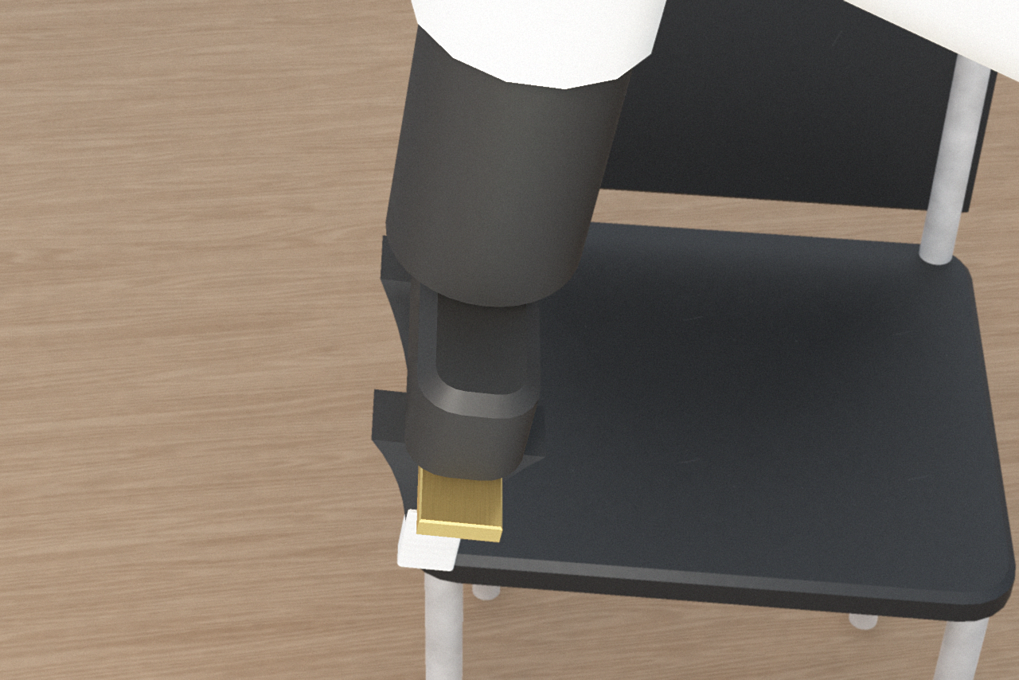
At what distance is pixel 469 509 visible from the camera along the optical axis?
47.5cm

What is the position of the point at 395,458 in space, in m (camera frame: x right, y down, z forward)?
(-0.029, 0.030, 0.504)

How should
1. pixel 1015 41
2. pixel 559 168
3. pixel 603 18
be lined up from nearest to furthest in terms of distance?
pixel 1015 41 < pixel 603 18 < pixel 559 168

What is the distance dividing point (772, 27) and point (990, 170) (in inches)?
44.06

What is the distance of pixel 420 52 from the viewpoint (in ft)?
1.436

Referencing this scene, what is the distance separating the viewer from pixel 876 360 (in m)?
1.578

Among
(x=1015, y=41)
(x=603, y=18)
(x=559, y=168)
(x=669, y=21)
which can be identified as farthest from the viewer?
(x=669, y=21)

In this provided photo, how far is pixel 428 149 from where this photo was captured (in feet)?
1.467

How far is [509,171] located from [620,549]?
99.2 centimetres

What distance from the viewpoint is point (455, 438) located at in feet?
1.524

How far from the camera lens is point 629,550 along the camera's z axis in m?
1.411

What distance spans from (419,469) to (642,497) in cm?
98.0

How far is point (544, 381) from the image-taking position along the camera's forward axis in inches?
61.05

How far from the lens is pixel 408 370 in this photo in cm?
49.1

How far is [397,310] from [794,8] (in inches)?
42.09

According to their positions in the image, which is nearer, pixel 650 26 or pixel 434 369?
pixel 650 26

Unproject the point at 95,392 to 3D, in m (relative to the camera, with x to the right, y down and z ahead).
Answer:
(-0.466, 0.059, 2.221)

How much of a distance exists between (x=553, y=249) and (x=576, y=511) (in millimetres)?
987

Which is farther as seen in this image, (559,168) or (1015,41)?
(559,168)

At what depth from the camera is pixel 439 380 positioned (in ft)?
1.507

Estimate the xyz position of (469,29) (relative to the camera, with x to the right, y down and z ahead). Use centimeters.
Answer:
(-0.8, -6.5, 41.2)

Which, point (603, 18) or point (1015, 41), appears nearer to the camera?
point (1015, 41)

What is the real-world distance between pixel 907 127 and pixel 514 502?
0.462 meters
